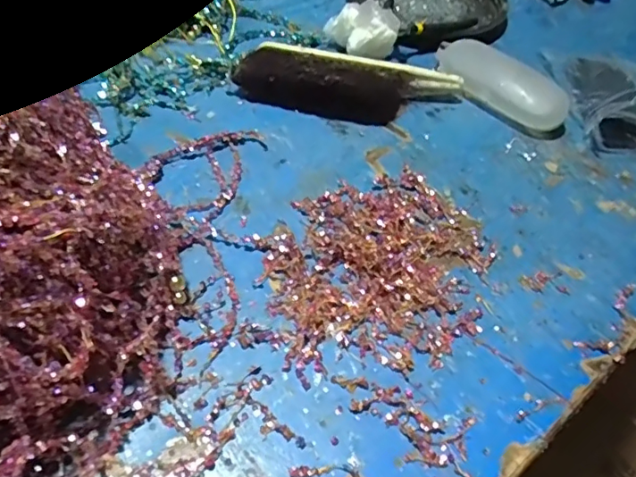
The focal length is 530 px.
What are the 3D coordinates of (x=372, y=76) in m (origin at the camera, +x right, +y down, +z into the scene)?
(0.058, -0.172, 0.566)

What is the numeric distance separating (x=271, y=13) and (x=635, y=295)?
551mm

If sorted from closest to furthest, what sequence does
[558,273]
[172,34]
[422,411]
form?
[422,411] < [558,273] < [172,34]

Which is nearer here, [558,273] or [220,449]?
[220,449]

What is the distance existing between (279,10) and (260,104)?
0.223 metres

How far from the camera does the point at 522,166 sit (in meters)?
0.553

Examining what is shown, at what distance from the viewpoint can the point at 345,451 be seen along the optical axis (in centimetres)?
35.1

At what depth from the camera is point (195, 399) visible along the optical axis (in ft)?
1.198

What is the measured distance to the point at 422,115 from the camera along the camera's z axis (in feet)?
1.962

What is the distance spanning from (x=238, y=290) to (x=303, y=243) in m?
0.073

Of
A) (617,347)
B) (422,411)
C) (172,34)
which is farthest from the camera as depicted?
(172,34)

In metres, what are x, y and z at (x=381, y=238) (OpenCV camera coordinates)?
(0.055, 0.000, 0.456)

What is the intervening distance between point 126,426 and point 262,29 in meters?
0.524

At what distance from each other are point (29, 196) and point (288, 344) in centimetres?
19.9

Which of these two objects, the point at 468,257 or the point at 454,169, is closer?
the point at 468,257

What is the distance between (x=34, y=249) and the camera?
11.57 inches

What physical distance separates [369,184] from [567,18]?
0.504 meters

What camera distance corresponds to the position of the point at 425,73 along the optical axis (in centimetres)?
58.7

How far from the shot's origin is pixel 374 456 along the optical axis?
0.349m

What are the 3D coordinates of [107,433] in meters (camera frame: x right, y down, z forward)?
(-0.136, 0.126, 0.344)

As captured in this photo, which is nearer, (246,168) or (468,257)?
(468,257)

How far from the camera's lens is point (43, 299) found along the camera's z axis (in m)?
0.306

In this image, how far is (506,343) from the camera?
41.0 cm
